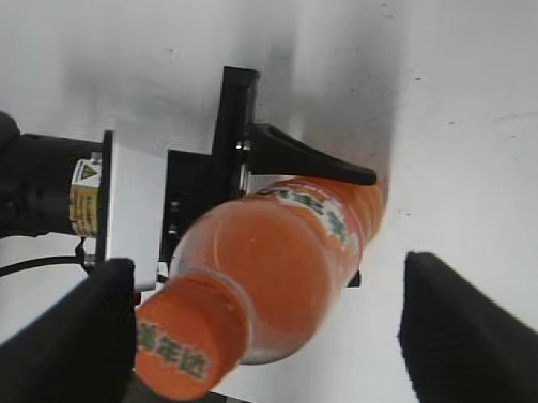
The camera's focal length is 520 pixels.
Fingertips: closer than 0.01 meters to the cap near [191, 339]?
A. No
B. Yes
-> A
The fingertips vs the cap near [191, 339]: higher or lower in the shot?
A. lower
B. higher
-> B
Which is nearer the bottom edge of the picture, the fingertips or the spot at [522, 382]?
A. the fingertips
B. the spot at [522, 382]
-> B
